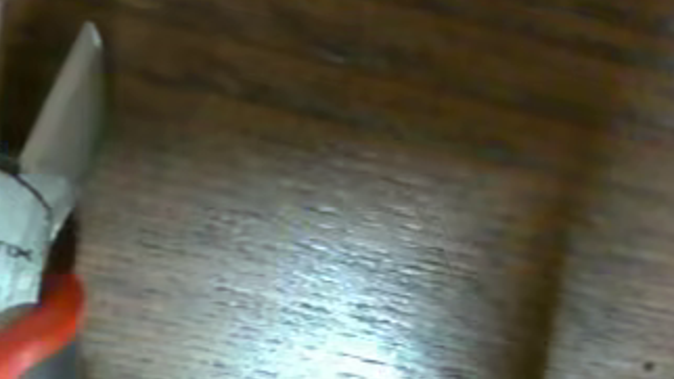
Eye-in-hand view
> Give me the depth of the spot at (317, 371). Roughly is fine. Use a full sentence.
The spot at (317, 371) is at a depth of 9 centimeters.
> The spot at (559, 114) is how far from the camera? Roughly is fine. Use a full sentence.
The camera is separated from the spot at (559, 114) by 7 centimeters.
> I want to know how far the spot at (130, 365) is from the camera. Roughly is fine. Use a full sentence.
Measured from the camera, the spot at (130, 365) is 8 centimeters away.
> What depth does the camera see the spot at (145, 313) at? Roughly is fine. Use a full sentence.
From the lens, the spot at (145, 313) is about 8 centimeters away.
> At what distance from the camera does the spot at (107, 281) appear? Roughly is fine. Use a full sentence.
The spot at (107, 281) sits 8 centimeters from the camera.
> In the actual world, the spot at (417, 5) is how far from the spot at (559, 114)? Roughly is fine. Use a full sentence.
The estimated distance from the spot at (559, 114) to the spot at (417, 5) is 2 centimeters.
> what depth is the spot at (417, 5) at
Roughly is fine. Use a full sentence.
From the viewpoint of this photo, the spot at (417, 5) is 7 centimeters away.
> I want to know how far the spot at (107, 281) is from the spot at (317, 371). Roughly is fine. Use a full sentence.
The spot at (107, 281) and the spot at (317, 371) are 3 centimeters apart.
